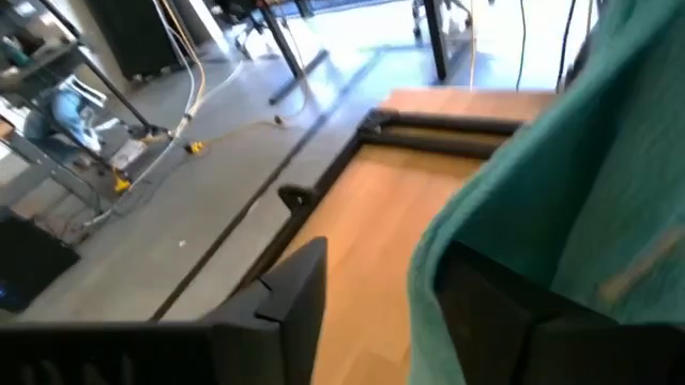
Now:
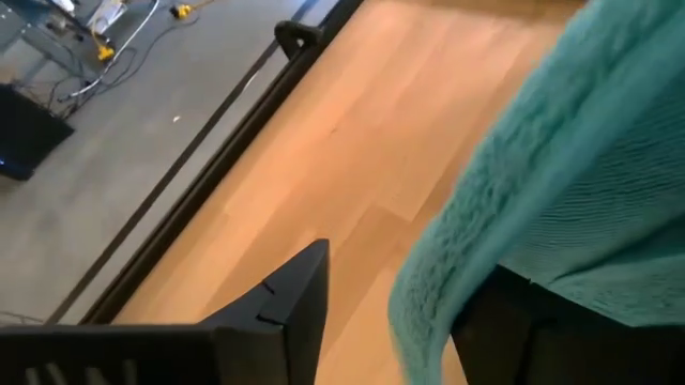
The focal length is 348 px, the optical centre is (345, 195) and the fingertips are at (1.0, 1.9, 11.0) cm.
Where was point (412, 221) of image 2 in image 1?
[400, 363]
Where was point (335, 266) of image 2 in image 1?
out of view
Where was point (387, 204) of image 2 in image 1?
[377, 350]
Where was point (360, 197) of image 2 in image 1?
[353, 342]
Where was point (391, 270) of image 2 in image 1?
out of view
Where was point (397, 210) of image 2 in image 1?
[386, 355]
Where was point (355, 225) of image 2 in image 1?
[350, 368]
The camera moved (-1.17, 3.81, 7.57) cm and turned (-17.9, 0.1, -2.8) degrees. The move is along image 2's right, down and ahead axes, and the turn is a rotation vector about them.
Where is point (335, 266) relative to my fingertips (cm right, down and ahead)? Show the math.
In image 1: out of view, so can't triangulate
Depth: about 34.1 cm
Right of the camera = (x - centre x) * depth / focal length = (335 - 345) * 34.1 / 348 = -1.0 cm
Down from the camera = (y - centre y) * depth / focal length = (266 - 195) * 34.1 / 348 = 7.0 cm
From the fingertips = (right, down, depth) - fingertips = (-1.0, 7.0, 34.1) - (1.0, 1.9, 11.0) = (-2.0, 5.1, 23.1) cm
Is that point where the fingertips would close? no
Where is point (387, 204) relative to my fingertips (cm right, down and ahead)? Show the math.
In image 1: (377, 350)
Lens distortion: small
Corrected for the turn = (377, 350) rotated by (17.9, -0.1, 2.8) degrees = (369, 233)
Parallax in y = 233 - 204 = 29 px
Pixels from centre = 233 - 195 = 38 px
Depth = (focal length * move down - pixels from centre * move ahead) / parallax = (348 * 3.81 - 38 * 7.57) / 29 = (1325.88 - 287.66) / 29 = 1038.22 / 29 = 35.8 cm
Right of the camera = (x - centre x) * depth / focal length = (387 - 345) * 35.8 / 348 = 4.3 cm
Down from the camera = (y - centre y) * depth / focal length = (204 - 195) * 35.8 / 348 = 0.9 cm
From the fingertips = (right, down, depth) - fingertips = (4.3, 0.9, 35.8) - (1.0, 1.9, 11.0) = (3.3, -1.0, 24.8) cm
Is that point where the fingertips would close? no
